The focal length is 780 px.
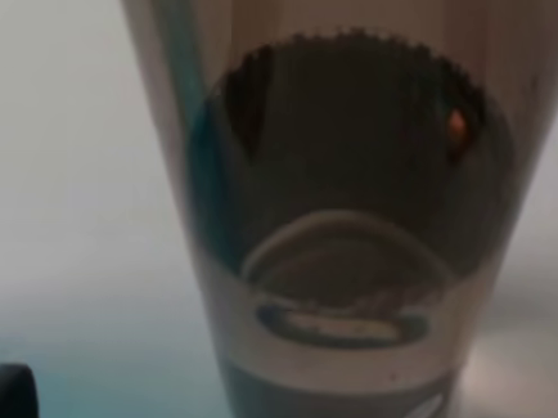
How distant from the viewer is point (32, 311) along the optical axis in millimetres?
234

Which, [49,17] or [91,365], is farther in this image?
[49,17]

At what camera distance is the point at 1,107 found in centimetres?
28.4

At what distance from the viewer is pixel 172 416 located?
21.5cm

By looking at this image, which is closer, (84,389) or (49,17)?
(84,389)

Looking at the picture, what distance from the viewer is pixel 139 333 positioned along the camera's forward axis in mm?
229

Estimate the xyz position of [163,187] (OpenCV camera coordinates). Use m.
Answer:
(-0.038, -0.007, 0.263)

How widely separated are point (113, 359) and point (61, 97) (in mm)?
108

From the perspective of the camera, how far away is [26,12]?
0.314 meters

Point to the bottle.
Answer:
[346, 201]

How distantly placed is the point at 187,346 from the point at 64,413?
36 mm

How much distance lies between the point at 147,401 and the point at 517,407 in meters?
0.100

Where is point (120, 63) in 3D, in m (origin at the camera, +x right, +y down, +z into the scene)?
(-0.059, -0.055, 0.297)

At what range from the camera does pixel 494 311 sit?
0.754 ft

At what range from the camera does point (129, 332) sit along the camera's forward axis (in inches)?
9.02

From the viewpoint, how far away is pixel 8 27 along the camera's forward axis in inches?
12.16
